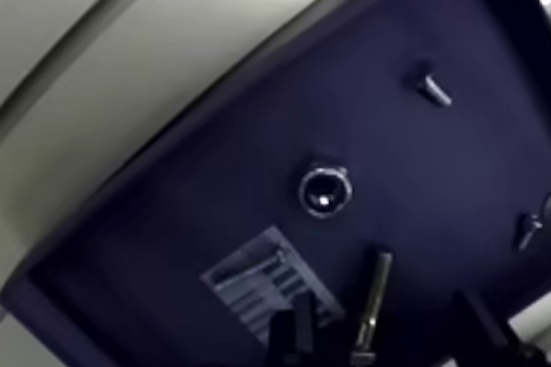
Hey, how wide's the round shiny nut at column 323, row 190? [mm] About 18mm.
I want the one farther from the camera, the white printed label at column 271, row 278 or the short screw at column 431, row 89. The white printed label.
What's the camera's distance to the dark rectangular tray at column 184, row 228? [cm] About 20.5cm.
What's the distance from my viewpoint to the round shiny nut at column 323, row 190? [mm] About 193mm.
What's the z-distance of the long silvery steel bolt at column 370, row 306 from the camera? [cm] About 21.3cm.
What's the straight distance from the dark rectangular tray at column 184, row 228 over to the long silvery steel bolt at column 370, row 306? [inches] About 3.0in.
